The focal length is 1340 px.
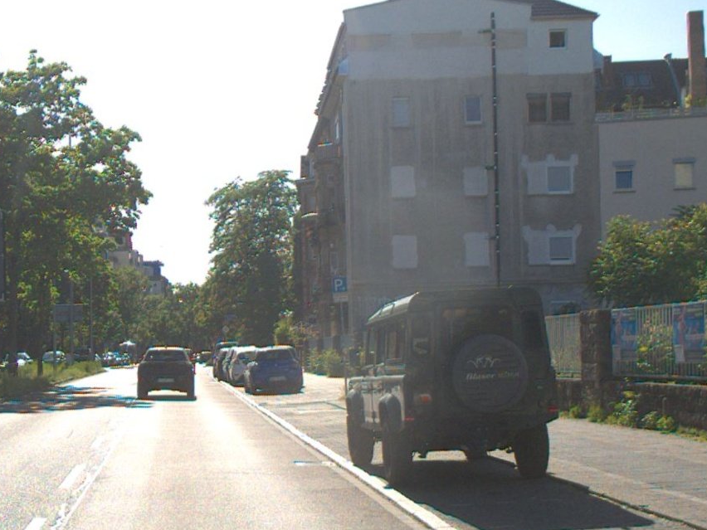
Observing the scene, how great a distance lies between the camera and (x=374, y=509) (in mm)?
12685

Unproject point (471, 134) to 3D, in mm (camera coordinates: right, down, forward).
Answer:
(6345, -6726, 74635)

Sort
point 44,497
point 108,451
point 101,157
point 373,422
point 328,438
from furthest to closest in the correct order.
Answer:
point 101,157 → point 328,438 → point 108,451 → point 373,422 → point 44,497

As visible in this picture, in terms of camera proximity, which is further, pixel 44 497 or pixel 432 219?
pixel 432 219

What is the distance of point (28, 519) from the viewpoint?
11.4 metres

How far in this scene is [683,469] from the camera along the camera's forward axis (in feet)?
48.5

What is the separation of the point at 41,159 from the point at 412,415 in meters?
34.3

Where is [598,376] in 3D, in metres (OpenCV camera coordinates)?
(4.28, 1.90, 24.14)

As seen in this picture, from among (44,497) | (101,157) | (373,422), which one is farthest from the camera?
(101,157)

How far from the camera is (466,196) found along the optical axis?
244 ft

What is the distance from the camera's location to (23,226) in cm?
4900

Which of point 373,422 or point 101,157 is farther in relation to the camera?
point 101,157

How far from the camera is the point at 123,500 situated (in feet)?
43.1

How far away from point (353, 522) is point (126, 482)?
13.8 ft

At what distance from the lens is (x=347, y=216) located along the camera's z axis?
75475 mm

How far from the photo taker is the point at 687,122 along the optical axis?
7479 cm

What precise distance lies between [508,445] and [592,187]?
61.1 m

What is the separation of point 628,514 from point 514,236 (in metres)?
63.1

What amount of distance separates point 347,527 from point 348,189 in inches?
2481

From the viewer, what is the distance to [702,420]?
64.5 ft

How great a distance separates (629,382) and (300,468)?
301 inches

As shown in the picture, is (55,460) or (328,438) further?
(328,438)

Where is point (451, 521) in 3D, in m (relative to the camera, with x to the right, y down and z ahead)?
(0.85, 2.14, 11.77)
